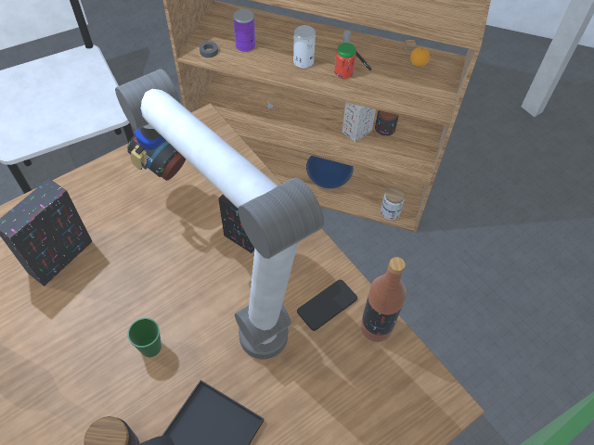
(1) i need the depth for the surface at <375, 385>
(Unit: m) Round it. Return JSON.
Solution: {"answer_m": 1.3}
(2) How far back from the lens is the box at <45, 232>? (Unit: m) Round it. Return JSON.
Solution: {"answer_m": 1.3}
(3) Looking at this photo, what's the depth of the bottle at <384, 302>? (Unit: m) Round it. Return JSON.
Solution: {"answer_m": 1.2}
(4) If I'm looking through this camera, how far away is the phone at <327, 305>? (Unit: m) Round it. Return JSON.
Solution: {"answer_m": 1.4}
(5) Give me the depth of the cup at <145, 336>. (Unit: m) Round it. Return JSON.
Solution: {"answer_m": 1.4}
(6) How far off is the surface at <330, 316> from whoever took this picture? (Unit: m) Round it. Return JSON.
Solution: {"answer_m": 1.4}
(7) Which of the surface at <577, 33> and the surface at <247, 248> is the camera farther from? Return JSON.
Solution: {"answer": "surface at <577, 33>"}
(8) What's the distance to the surface at <76, 183> from the camera position? (Unit: m) Round it. Return JSON.
Solution: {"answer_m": 1.6}
